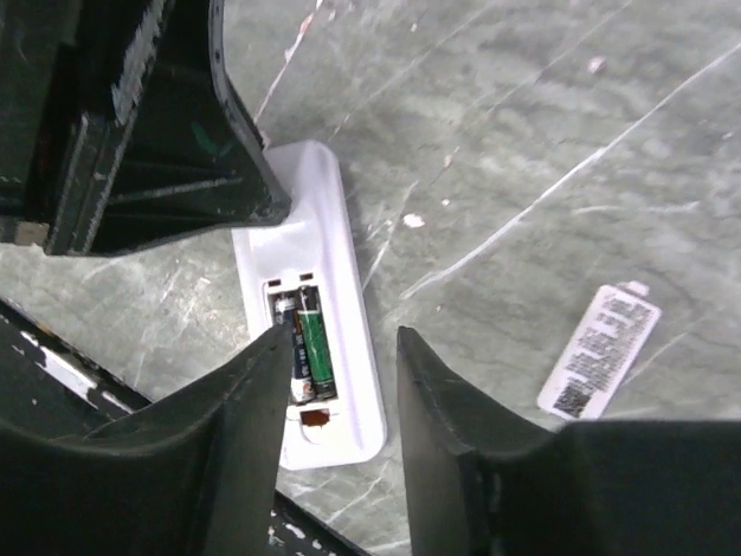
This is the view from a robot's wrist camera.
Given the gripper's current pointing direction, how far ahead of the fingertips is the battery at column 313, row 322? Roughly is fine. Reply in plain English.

Measured along the approach axis, the fingertips are short of the battery at column 313, row 322 by 3 cm.

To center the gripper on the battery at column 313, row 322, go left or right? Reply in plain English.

To bring the tool in line with the battery at column 313, row 322, nudge it left.

